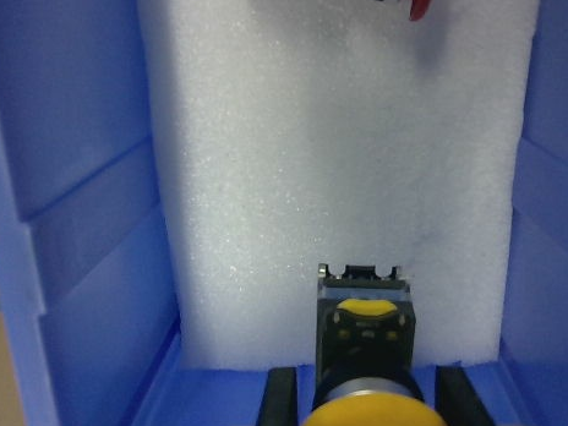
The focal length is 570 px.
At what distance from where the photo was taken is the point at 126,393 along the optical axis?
0.251m

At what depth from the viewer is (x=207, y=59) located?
251 mm

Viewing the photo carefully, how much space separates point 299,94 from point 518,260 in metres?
0.127

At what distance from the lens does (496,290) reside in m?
0.279

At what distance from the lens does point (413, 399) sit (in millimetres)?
132

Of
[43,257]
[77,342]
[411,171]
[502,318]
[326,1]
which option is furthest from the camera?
[502,318]

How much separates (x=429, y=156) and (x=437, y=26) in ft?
0.189

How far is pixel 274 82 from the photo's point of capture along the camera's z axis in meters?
0.253

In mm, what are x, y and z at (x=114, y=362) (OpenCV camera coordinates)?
(-69, 61, 239)

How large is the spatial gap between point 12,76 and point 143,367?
5.99 inches

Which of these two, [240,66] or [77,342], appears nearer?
[77,342]

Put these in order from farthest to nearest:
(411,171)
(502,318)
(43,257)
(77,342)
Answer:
(502,318) → (411,171) → (77,342) → (43,257)

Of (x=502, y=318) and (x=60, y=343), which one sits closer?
(x=60, y=343)

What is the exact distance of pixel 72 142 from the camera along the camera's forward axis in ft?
0.660

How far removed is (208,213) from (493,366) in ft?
0.541

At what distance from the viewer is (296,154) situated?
0.862ft

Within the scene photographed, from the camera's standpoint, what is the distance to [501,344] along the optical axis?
28.7 centimetres

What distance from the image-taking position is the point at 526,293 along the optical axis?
24.9 centimetres

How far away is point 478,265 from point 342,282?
11.4 cm

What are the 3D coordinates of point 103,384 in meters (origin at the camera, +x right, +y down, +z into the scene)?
(-0.071, 0.068, 0.230)

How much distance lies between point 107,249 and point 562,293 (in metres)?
0.177

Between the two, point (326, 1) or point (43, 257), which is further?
point (326, 1)

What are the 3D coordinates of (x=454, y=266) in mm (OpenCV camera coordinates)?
(84, 26, 276)
